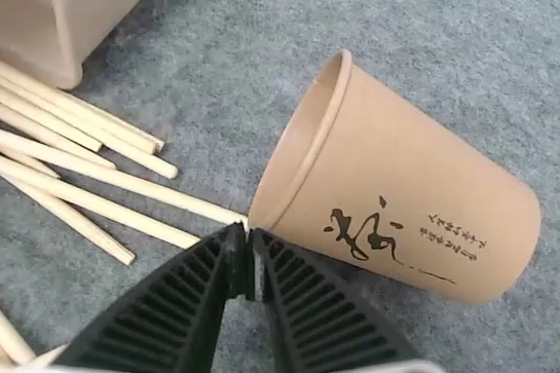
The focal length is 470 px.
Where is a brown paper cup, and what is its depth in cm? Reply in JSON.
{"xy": [369, 184], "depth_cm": 12.6}
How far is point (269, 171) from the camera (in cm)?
16.7
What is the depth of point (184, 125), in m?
0.172
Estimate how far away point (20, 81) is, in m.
0.163
